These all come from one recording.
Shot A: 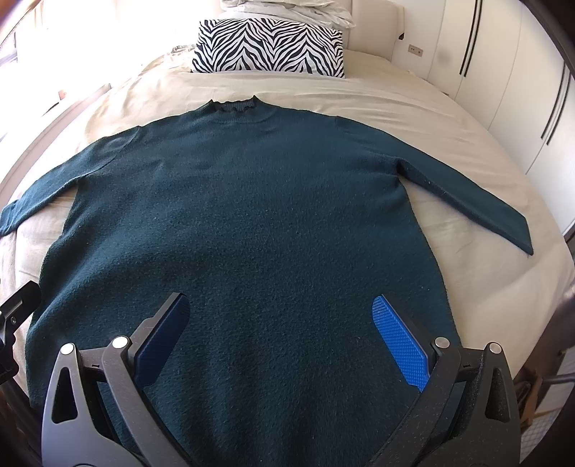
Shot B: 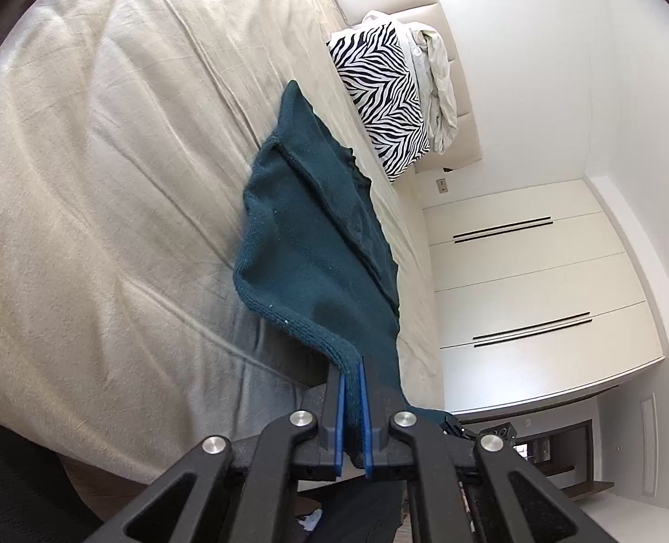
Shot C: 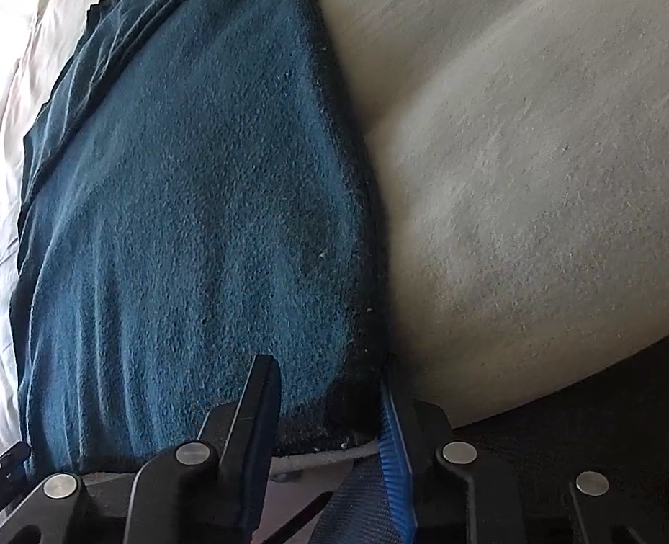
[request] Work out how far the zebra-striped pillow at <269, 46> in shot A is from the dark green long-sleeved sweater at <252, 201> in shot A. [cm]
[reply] 70.0
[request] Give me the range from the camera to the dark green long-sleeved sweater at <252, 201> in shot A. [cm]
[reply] 24.3
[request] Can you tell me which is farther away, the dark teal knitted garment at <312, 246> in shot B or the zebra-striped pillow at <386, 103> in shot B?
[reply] zebra-striped pillow
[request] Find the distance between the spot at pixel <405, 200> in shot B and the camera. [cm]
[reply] 121.8
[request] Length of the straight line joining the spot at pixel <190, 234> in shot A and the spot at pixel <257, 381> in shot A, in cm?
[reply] 15.4
